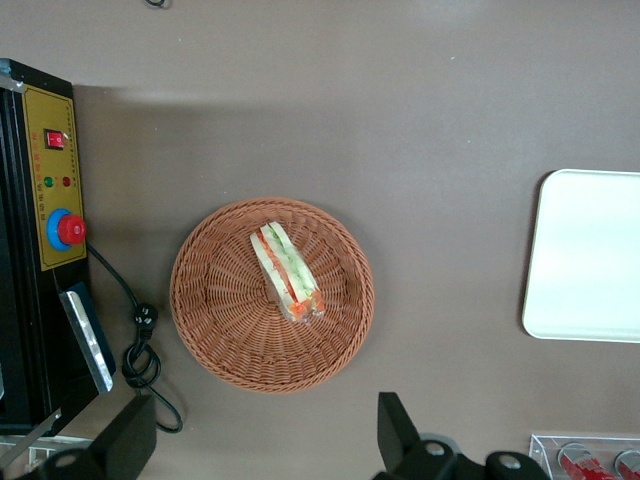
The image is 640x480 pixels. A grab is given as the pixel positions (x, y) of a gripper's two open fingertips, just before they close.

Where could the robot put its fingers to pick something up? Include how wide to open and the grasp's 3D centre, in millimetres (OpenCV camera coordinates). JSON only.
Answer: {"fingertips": [[126, 338], [158, 340]], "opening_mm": 53, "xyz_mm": [-289, 151, 619]}

